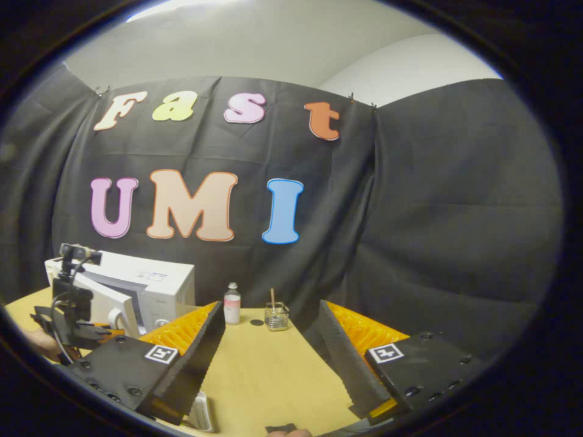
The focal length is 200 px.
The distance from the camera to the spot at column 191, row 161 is 29 inches.
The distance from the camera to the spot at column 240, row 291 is 31 inches.
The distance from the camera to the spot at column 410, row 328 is 21 inches.
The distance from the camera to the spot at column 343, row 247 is 36 inches.
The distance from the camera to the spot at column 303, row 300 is 34 inches.
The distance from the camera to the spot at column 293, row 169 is 33 inches.
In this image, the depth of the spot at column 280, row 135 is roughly 33 inches.
